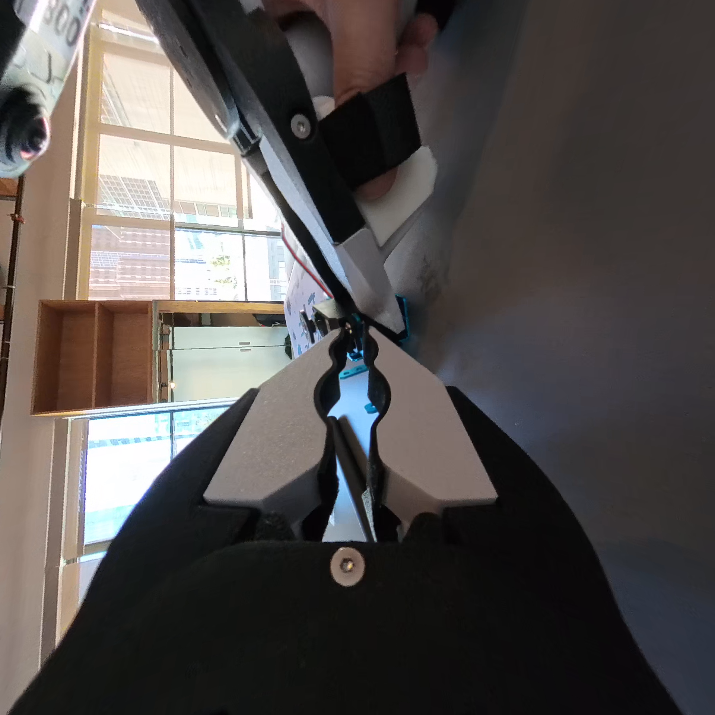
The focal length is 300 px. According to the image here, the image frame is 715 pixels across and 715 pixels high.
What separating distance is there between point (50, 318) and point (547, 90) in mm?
3678

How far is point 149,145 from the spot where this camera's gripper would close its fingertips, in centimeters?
494.7

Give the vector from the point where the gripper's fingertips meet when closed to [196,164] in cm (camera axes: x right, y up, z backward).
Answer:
(-202.5, 241.3, -361.2)

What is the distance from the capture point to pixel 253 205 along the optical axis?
12.875ft

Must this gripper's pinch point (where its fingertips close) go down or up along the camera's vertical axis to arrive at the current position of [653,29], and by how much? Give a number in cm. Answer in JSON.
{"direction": "up", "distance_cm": 5.7}

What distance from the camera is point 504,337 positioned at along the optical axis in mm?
108

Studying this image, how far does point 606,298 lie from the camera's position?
3.02 inches

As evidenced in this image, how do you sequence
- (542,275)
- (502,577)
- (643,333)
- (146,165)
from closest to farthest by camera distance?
(502,577), (643,333), (542,275), (146,165)

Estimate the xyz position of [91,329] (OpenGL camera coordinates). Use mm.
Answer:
(-2437, 254, -2751)

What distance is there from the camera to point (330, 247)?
0.12m

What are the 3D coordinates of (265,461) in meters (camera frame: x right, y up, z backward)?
(-0.022, -0.025, -0.072)

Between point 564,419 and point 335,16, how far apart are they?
0.452 feet

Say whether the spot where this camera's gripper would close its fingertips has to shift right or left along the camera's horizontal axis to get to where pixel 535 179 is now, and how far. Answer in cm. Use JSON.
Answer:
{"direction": "right", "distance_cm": 5.6}

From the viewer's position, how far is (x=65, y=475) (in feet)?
8.44

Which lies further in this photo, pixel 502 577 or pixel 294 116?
pixel 294 116

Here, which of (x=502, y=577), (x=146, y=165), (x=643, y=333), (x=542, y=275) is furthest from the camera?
(x=146, y=165)

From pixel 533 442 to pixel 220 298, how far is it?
12.988 ft

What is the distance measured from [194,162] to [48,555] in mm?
4269

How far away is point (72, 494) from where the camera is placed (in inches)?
103.21

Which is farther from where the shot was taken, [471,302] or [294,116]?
[471,302]

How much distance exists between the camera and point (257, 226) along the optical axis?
3898mm

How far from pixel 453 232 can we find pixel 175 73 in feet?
18.46

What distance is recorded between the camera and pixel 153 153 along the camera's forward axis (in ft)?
11.81

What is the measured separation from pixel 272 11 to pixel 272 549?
0.543 ft

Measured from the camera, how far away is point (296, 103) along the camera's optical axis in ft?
0.27

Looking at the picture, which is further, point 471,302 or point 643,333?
point 471,302

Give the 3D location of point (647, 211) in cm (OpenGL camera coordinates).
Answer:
(6.5, 3.3, -6.8)
